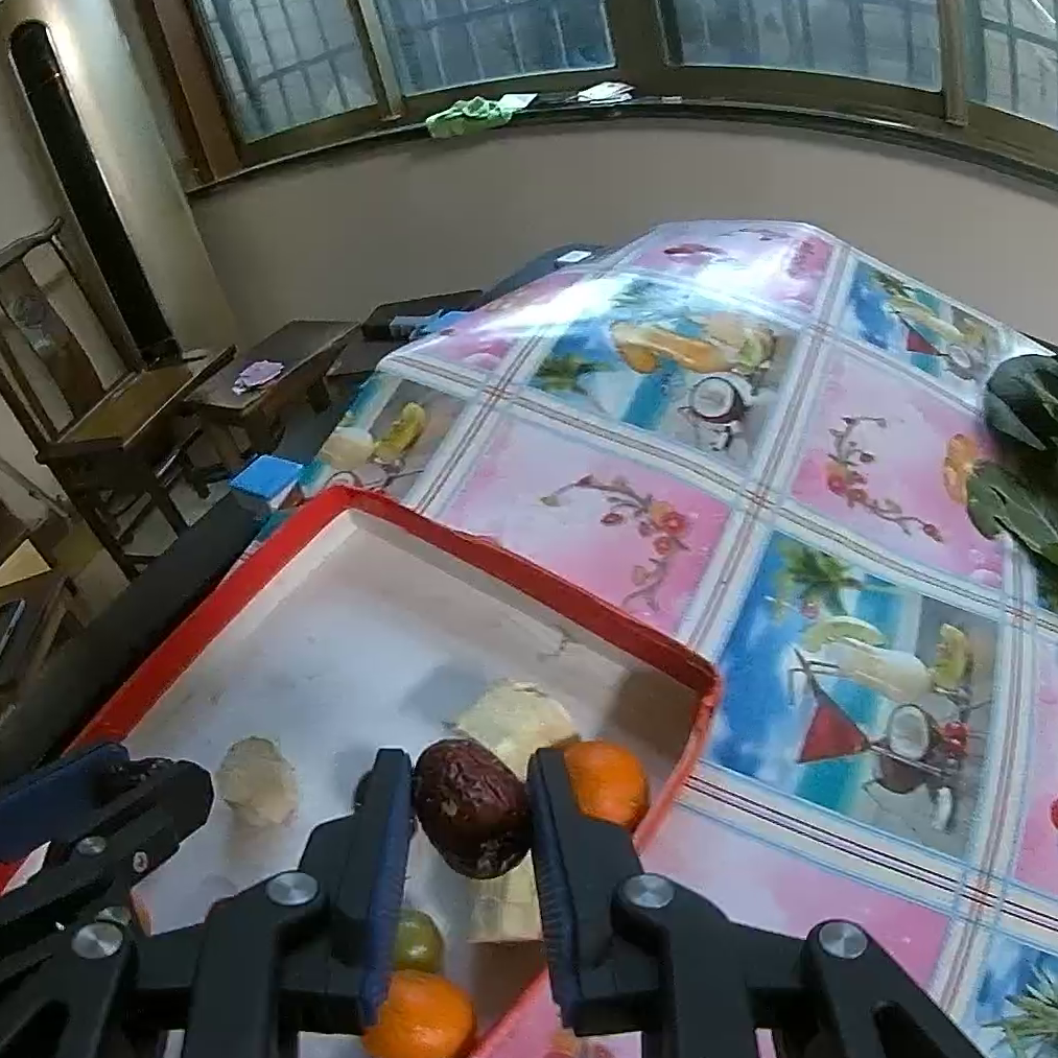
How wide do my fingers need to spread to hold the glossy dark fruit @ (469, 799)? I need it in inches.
1.0 inches.
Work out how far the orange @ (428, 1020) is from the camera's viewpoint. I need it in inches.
5.6 inches.
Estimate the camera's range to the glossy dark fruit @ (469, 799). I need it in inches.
4.2 inches.
